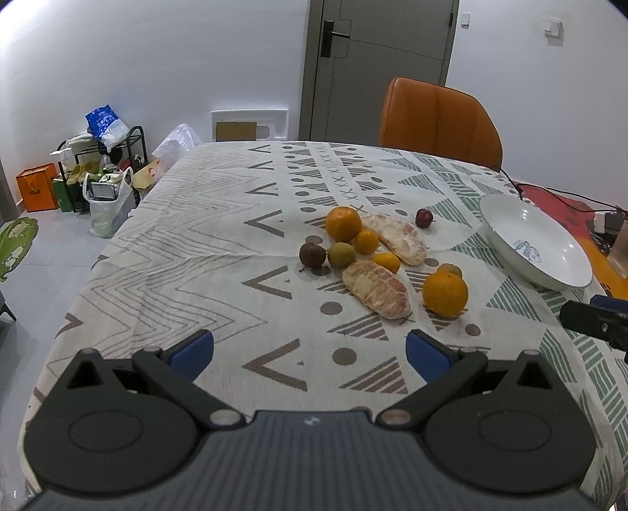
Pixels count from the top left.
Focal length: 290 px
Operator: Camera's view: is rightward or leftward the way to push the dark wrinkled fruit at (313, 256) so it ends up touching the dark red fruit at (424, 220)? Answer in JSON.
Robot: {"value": "rightward"}
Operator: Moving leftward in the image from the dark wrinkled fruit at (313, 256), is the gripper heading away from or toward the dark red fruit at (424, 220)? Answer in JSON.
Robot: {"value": "away from"}
